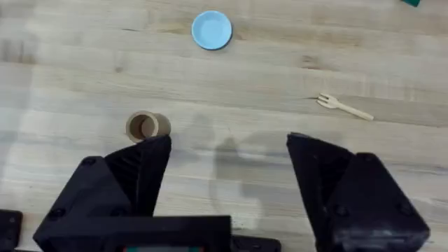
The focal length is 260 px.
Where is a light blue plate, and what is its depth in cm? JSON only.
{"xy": [212, 25], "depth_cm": 51.1}
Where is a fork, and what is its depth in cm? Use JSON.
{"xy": [327, 101], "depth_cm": 50.0}
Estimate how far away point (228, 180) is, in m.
0.493
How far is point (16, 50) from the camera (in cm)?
51.6
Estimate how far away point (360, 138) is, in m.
0.498
